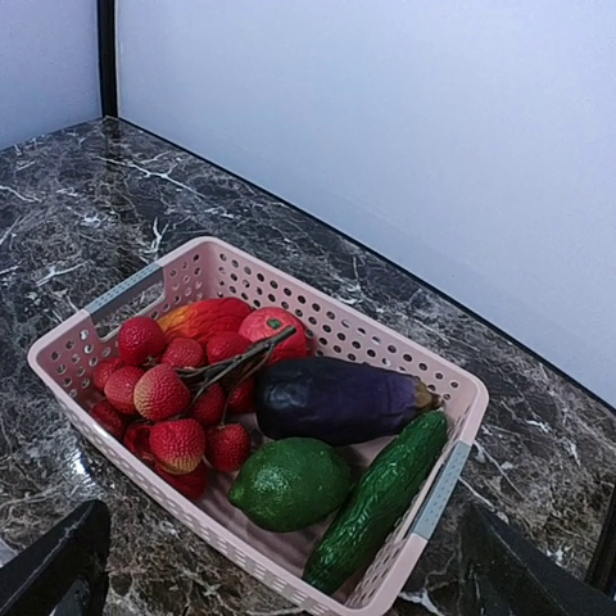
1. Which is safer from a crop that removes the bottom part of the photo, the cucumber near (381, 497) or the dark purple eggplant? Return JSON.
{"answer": "the dark purple eggplant"}
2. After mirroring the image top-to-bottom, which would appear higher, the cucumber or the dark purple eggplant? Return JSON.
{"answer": "the cucumber"}
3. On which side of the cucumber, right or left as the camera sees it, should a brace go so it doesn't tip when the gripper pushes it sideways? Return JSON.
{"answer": "right"}
